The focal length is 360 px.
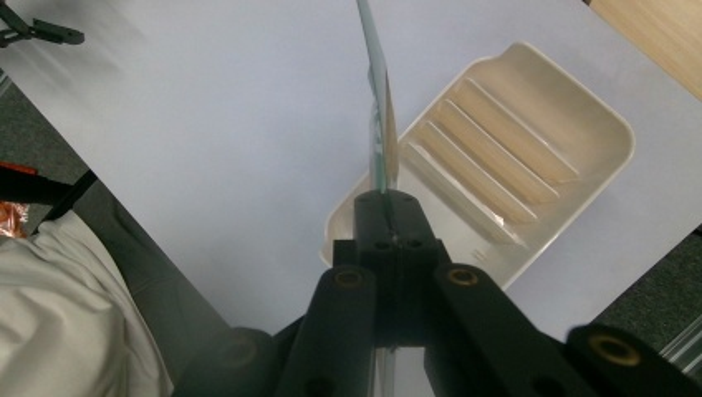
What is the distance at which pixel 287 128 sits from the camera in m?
0.39

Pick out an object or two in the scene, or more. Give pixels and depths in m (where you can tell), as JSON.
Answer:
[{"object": "pouch", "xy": [379, 124]}, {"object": "tray", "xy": [497, 156], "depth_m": 0.319}]

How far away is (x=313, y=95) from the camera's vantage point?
1.278 feet

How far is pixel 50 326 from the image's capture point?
0.46m

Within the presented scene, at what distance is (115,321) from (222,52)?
1.315 feet

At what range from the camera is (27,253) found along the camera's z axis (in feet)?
1.72

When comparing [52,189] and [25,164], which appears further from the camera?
[25,164]

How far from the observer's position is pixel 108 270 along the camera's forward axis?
1.727ft

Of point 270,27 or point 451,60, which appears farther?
point 270,27

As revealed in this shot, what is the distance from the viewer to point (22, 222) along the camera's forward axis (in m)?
1.28

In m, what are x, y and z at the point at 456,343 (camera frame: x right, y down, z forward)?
(0.019, 0.026, 0.064)

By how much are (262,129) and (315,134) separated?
60mm

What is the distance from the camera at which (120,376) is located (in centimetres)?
51.0

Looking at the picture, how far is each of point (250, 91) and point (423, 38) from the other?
0.636 feet

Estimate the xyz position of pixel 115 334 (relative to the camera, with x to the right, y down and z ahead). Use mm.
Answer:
(-331, 193, 503)

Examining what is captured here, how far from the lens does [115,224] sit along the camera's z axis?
54.9 centimetres

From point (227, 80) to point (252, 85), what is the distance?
30 millimetres
